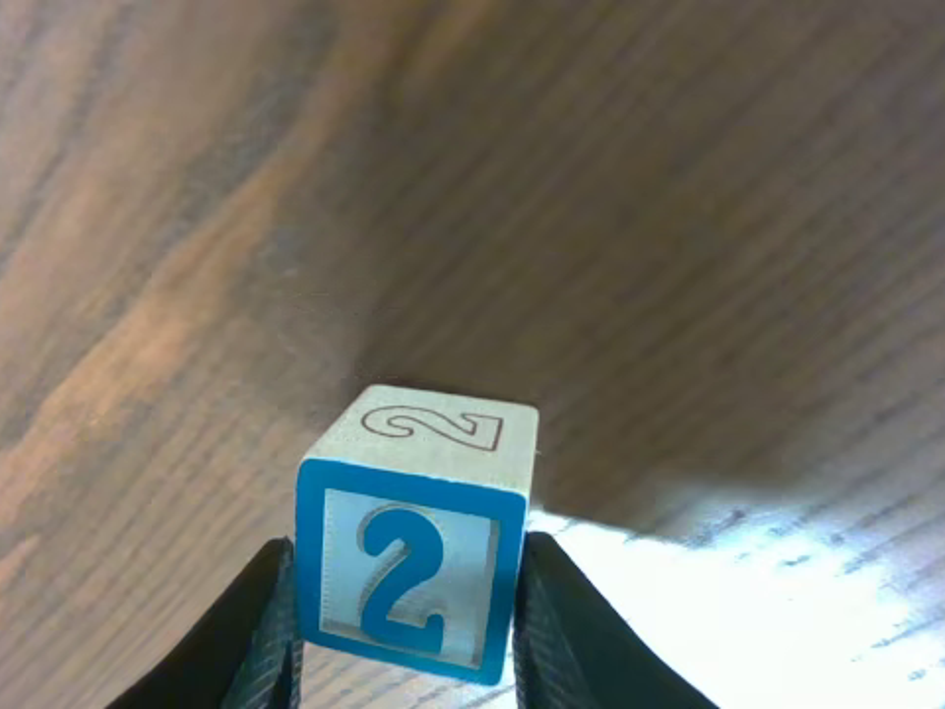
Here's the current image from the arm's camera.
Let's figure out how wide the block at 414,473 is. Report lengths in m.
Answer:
The block at 414,473 has a width of 0.029 meters.
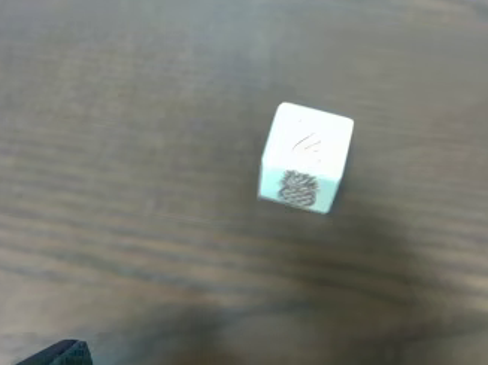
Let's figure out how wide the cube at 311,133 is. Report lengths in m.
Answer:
The cube at 311,133 has a width of 0.030 meters.
